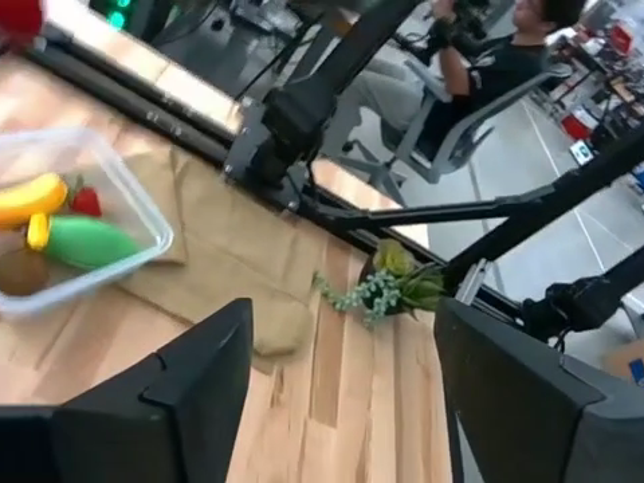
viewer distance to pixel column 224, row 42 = 236.5 centimetres.
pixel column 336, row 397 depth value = 52.4 centimetres.
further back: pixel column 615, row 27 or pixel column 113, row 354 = Pixel column 615, row 27.
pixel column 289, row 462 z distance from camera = 44.3 centimetres.
